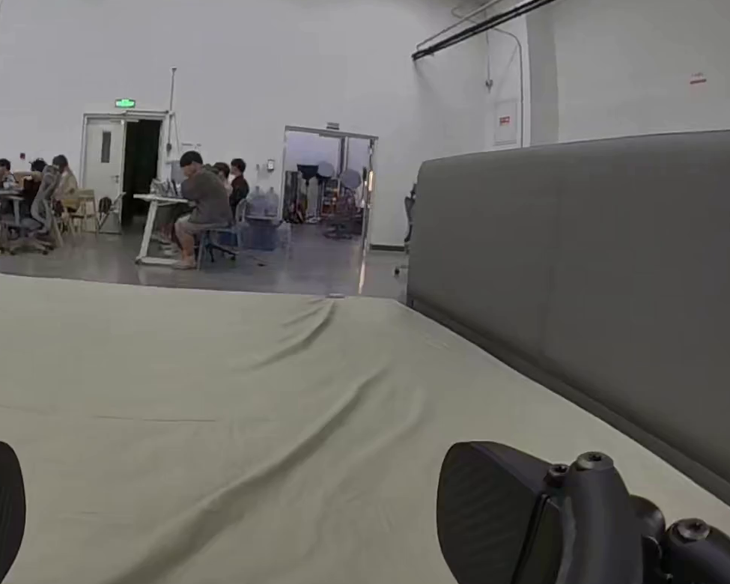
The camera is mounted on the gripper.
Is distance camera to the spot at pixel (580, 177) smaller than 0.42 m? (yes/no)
no

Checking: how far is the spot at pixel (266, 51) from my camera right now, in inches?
252.2 in

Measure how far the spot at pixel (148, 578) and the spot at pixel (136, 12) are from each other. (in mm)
7920 mm

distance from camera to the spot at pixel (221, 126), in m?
6.418 m

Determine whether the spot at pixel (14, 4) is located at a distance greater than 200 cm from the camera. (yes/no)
yes

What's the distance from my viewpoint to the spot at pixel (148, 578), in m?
0.288 m

